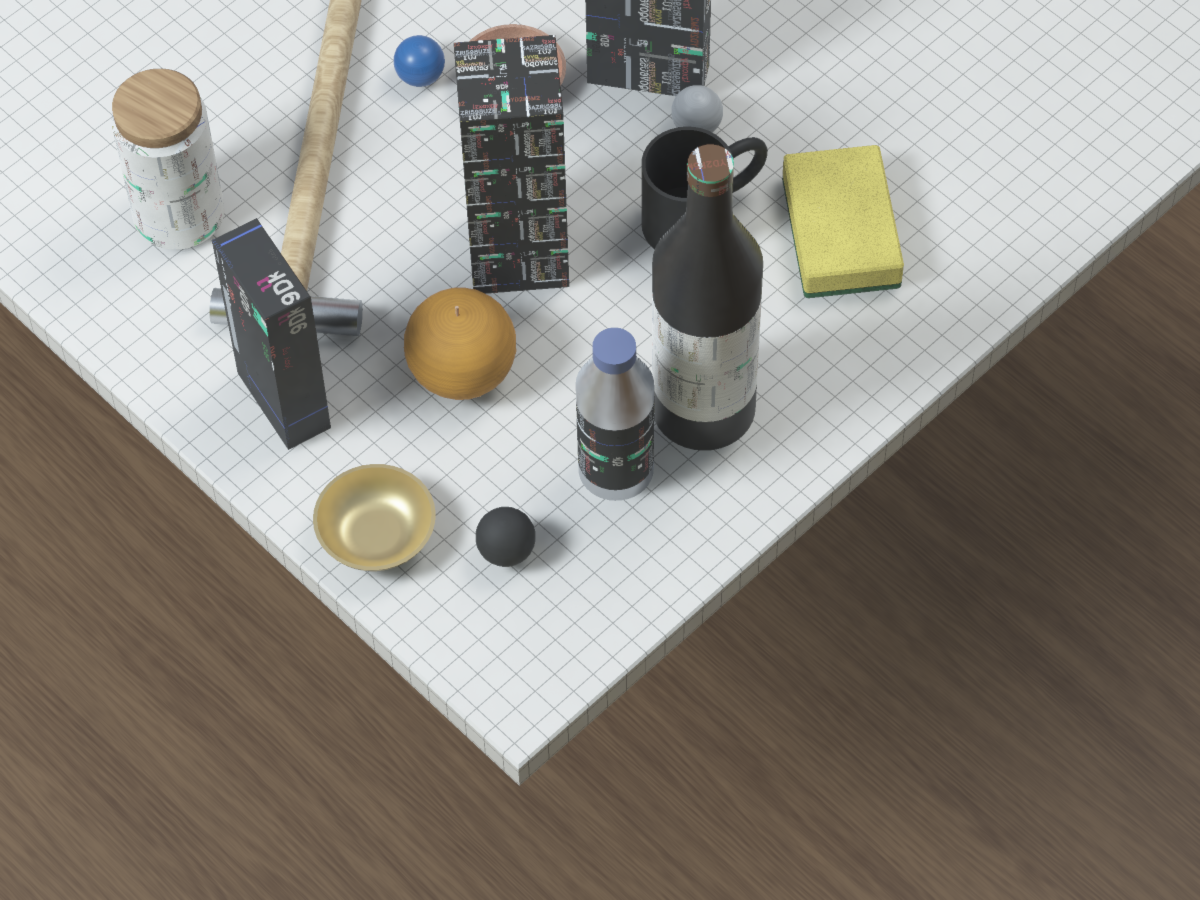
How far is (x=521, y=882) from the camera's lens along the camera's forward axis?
3026mm

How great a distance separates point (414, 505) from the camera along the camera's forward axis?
238.0 cm

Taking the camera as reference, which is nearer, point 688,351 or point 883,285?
point 688,351

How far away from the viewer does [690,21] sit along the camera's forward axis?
249.6cm

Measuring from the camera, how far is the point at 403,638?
2337mm

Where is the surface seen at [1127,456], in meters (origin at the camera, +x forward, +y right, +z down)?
(3.252, 0.515, 0.006)

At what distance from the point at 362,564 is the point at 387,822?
0.75 meters

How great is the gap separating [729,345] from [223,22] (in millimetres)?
569

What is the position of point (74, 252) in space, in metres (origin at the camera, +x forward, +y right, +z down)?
(2.510, -0.396, -0.149)

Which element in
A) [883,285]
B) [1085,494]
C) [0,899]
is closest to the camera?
[883,285]

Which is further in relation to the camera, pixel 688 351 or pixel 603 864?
pixel 603 864

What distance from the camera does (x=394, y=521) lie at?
93.76 inches

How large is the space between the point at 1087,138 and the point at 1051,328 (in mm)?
788

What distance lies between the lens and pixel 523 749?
2291mm

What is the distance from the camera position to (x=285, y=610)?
10.415 ft

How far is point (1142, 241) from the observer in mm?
3383

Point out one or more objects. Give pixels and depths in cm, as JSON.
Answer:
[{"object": "bottle", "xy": [706, 313], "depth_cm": 225.9}, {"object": "jar", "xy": [167, 159], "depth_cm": 240.7}]

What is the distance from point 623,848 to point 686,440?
73.8 cm
